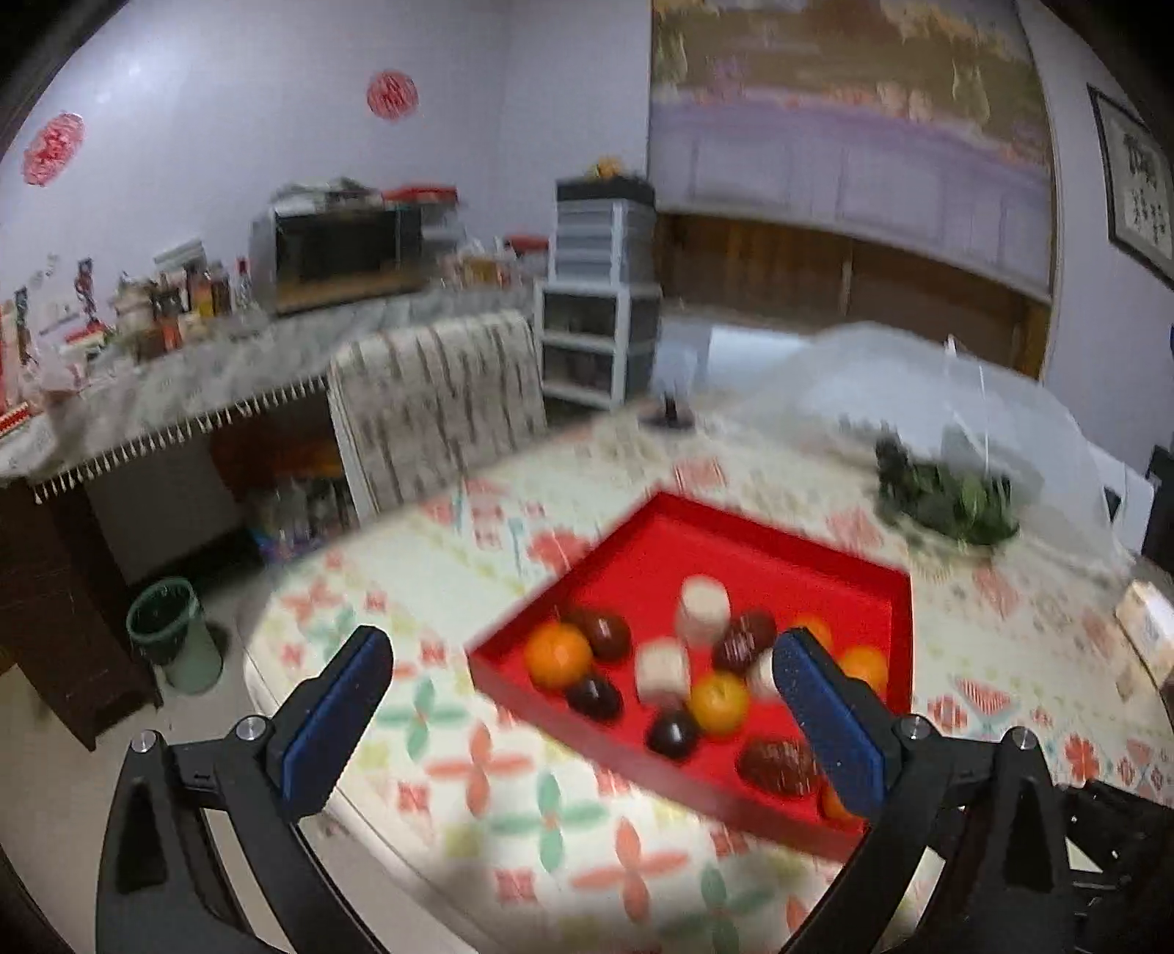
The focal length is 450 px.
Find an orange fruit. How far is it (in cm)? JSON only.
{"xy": [556, 654], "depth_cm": 22.8}
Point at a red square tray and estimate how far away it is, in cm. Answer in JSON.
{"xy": [674, 538], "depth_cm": 37.8}
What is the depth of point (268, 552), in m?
1.192
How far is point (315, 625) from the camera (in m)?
0.265
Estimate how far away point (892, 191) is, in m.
0.937
